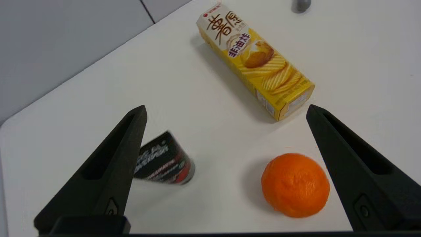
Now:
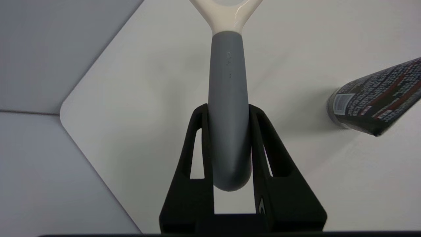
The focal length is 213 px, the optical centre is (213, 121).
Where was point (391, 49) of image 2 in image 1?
[213, 137]
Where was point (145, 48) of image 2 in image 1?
[74, 100]
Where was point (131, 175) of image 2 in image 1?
[22, 192]
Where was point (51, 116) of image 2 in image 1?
out of view
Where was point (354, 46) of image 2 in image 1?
[193, 130]
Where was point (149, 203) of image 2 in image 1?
[23, 218]
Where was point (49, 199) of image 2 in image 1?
out of view
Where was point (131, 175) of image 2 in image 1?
[22, 191]
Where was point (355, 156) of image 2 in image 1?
[172, 209]
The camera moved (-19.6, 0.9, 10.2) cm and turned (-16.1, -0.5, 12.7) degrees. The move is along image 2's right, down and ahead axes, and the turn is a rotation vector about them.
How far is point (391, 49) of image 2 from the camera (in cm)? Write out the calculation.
Match in image 1: (213, 137)
Lens distortion: small
Corrected for the turn = (213, 137) rotated by (16.1, 0.5, -12.7) degrees = (212, 76)
Disparity in x = 212 - 391 = -179 px
Pixels from centre = 212 - 213 = -1 px
Depth = (focal length * move right - pixels from centre * move ahead) / disparity = (213 * (-19.6) - (-1) * 10.2) / (-179) = (-4174.8 - (-10.2)) / (-179) = -4164.6 / (-179) = 23.3 cm
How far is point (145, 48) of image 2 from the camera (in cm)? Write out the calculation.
Match in image 1: (74, 100)
Lens distortion: small
Corrected for the turn = (74, 100) rotated by (16.1, 0.5, -12.7) degrees = (62, 70)
Disparity in x = 62 - 145 = -83 px
Pixels from centre = 62 - 213 = -151 px
Depth = (focal length * move right - pixels from centre * move ahead) / disparity = (213 * (-19.6) - (-151) * 10.2) / (-83) = (-4174.8 - (-1540.2)) / (-83) = -2634.6 / (-83) = 31.7 cm
